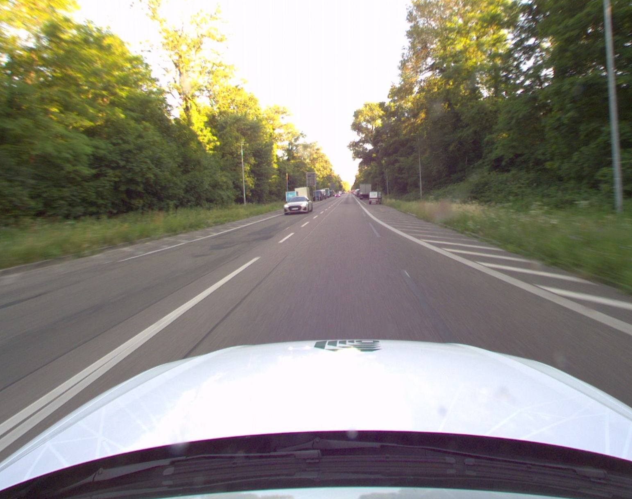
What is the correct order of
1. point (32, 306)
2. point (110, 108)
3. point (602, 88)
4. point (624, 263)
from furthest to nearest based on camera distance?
1. point (110, 108)
2. point (602, 88)
3. point (32, 306)
4. point (624, 263)

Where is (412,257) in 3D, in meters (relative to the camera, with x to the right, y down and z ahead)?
(2.22, 0.16, 9.10)

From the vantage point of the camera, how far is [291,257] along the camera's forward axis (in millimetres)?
9567

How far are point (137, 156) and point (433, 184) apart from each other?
120 ft

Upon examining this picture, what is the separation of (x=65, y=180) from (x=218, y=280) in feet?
58.1

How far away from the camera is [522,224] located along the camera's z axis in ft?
34.0

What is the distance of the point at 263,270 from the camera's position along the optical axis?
8106mm

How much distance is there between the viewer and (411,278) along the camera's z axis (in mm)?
6975

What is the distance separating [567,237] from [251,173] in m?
55.9

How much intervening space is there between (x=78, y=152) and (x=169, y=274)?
47.2ft

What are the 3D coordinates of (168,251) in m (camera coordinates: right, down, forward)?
(-4.54, -0.01, 12.75)

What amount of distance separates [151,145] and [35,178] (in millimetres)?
6763

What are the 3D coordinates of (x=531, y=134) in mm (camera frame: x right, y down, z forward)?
(16109, -8445, 27792)

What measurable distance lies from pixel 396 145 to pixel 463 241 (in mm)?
54518

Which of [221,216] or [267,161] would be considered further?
[267,161]

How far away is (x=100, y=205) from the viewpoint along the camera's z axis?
922 inches

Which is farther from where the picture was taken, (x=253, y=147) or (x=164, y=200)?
(x=253, y=147)

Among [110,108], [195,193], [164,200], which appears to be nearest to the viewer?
[110,108]

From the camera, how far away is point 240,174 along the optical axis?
176 ft

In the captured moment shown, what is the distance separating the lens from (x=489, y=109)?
34069 millimetres

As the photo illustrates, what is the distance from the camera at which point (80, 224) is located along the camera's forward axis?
2118 cm

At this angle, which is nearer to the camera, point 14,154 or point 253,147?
point 14,154

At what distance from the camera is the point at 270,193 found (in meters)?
69.7
